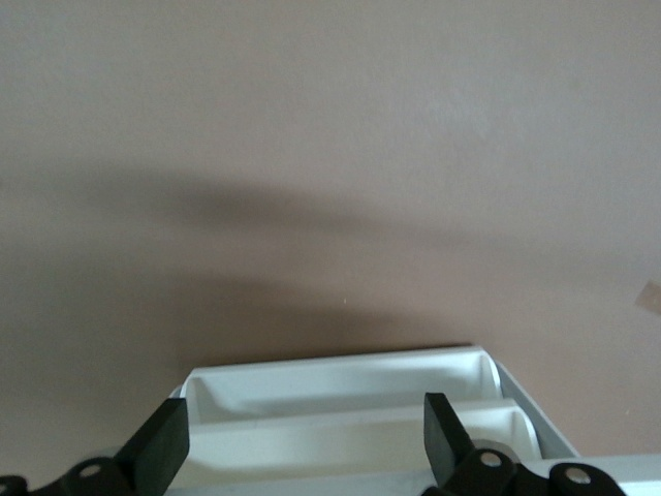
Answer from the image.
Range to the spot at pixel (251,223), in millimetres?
That's 321 mm.
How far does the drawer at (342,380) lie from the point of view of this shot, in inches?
Roughly 13.3 in.
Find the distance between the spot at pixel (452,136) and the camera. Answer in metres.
Maybe 0.309 m.
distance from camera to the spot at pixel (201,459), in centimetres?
The camera is 27.7 cm from the spot at pixel (201,459).
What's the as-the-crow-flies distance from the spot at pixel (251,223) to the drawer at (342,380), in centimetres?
It's about 15.1 cm.
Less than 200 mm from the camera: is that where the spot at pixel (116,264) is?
no
